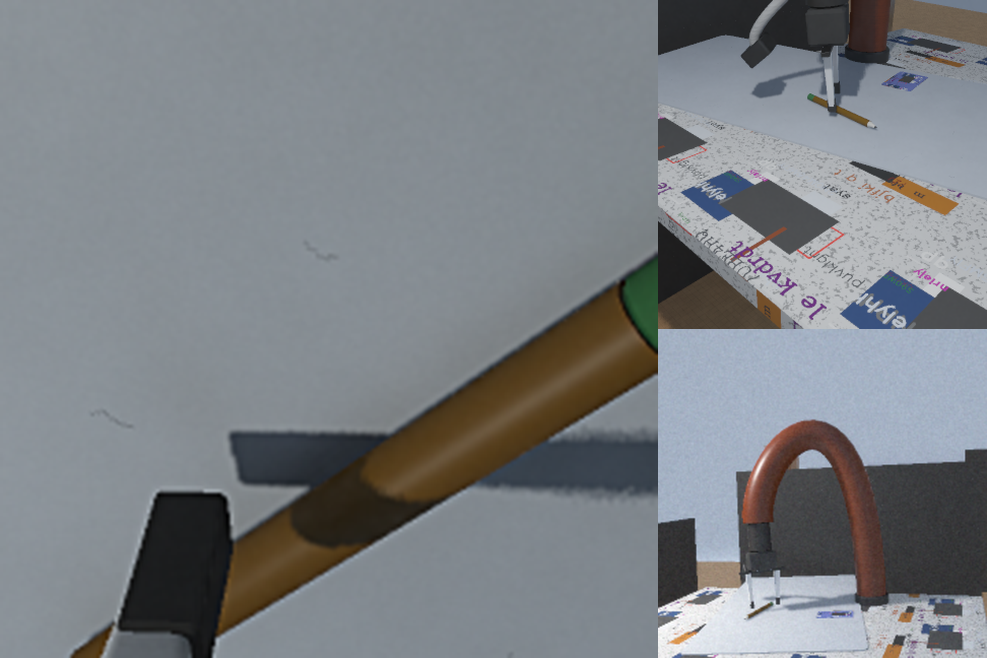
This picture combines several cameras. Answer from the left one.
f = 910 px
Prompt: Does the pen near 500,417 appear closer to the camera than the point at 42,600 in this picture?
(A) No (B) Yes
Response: (B)

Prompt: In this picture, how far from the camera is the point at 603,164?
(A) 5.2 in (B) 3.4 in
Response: (B)

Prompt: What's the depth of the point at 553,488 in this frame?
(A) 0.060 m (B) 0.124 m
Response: (B)

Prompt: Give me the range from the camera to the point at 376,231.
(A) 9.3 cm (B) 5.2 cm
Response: (A)

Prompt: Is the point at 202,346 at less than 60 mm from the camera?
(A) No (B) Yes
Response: (A)

